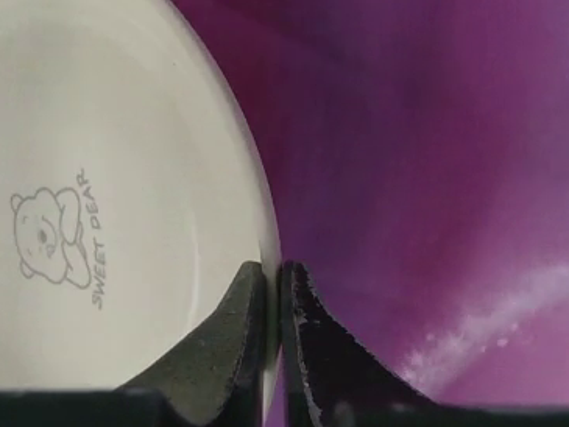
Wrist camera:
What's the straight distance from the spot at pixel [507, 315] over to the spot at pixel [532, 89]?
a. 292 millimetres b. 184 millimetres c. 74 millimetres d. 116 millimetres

c

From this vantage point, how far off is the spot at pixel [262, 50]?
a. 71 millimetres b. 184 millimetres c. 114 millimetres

b

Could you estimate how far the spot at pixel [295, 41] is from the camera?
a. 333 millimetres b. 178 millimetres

b

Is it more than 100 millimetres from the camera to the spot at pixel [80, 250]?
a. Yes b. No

a

